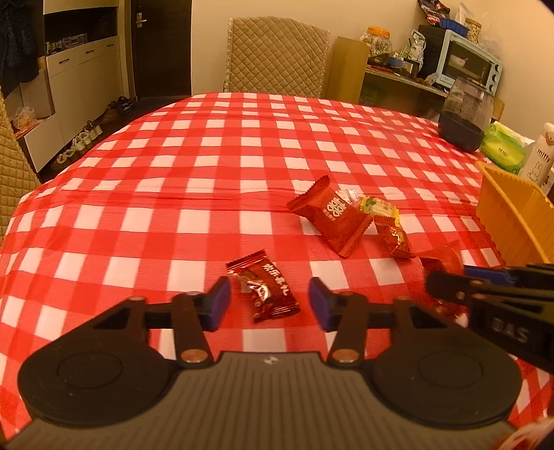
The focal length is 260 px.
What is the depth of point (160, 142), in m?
0.328
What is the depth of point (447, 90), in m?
0.910
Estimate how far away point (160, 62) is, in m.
2.336
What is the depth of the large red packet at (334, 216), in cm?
23.0
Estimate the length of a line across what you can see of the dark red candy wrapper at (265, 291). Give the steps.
Real size ≈ 4.9 cm
Endpoints: (246, 256), (279, 317)
Apparent size = √((279 − 246)² + (317 − 256)²) = 69 px
